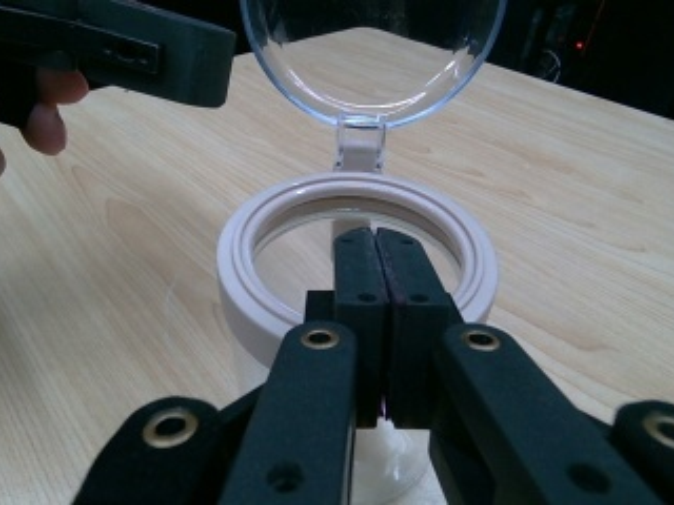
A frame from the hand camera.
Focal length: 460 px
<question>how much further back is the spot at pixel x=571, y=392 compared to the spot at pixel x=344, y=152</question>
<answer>That's about 41 millimeters.</answer>
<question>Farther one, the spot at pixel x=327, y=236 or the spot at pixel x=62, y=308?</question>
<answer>the spot at pixel x=62, y=308</answer>
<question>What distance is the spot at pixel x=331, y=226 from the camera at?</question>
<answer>The camera is 162 millimeters from the spot at pixel x=331, y=226.</answer>
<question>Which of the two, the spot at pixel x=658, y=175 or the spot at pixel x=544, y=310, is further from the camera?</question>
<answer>I think the spot at pixel x=658, y=175.</answer>
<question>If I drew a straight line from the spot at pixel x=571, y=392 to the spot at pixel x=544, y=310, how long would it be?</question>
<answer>My estimate is 50 millimeters.</answer>
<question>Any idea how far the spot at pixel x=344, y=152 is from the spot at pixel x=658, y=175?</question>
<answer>Somewhere around 315 millimeters.</answer>
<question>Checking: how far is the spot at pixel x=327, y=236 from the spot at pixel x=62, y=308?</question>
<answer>My estimate is 154 millimeters.</answer>
